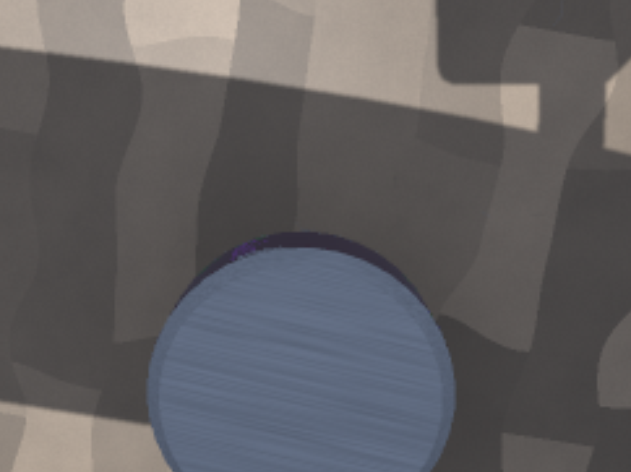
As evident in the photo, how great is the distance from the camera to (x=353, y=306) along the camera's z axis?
0.227 meters

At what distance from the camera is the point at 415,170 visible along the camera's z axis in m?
0.257

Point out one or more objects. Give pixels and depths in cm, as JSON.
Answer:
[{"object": "can", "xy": [301, 387], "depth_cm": 23.1}]

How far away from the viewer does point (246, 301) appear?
0.227 meters

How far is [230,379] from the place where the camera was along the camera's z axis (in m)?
0.230

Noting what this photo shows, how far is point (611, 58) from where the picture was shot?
25.2cm

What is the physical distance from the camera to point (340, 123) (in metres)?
0.254
